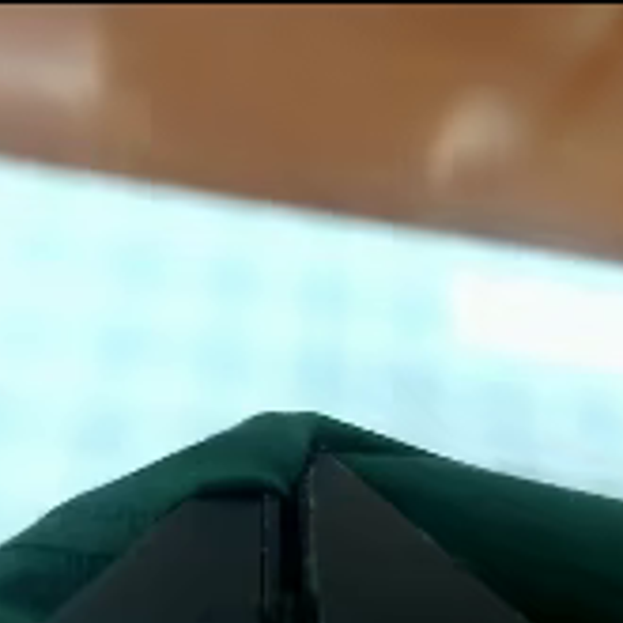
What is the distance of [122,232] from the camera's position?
72.0cm

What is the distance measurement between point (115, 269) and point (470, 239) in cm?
30.1

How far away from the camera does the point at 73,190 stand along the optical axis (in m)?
0.73

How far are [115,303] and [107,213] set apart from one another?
8.7cm

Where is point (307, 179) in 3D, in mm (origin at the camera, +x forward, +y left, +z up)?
(784, 3, 114)

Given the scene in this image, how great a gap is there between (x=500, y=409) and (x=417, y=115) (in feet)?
0.94

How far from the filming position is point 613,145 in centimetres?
84.8

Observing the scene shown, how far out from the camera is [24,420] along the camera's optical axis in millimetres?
618

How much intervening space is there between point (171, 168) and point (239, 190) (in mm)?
59

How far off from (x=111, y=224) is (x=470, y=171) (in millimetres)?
322

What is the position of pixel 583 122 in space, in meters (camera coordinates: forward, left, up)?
(0.841, -0.250, 0.174)

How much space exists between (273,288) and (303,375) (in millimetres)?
80

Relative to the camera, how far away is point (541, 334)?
74.4 centimetres

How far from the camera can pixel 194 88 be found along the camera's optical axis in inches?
31.19

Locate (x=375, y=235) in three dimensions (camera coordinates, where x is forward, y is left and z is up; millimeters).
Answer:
(766, -54, 64)

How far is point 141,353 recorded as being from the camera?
66.4 centimetres

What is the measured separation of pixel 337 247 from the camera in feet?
2.47

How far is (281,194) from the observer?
2.528 ft
